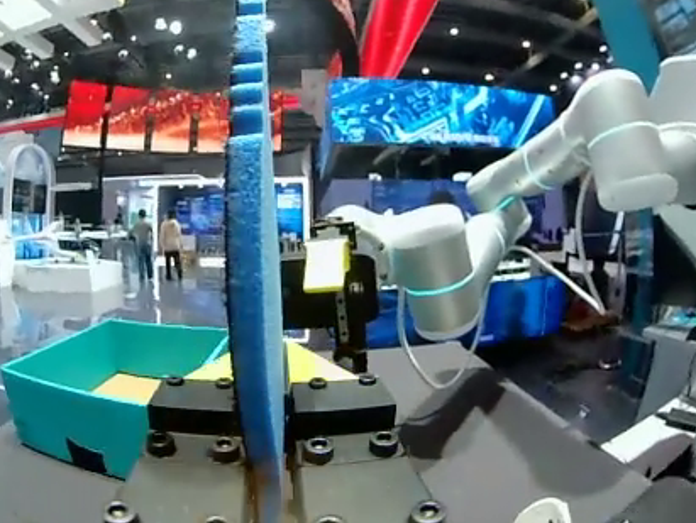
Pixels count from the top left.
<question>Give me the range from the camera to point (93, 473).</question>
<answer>Approx. 34.8 cm.</answer>
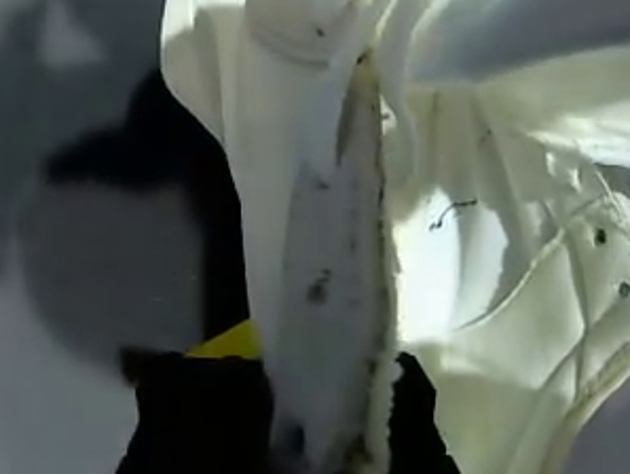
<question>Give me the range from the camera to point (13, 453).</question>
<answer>Approx. 16.6 cm.</answer>
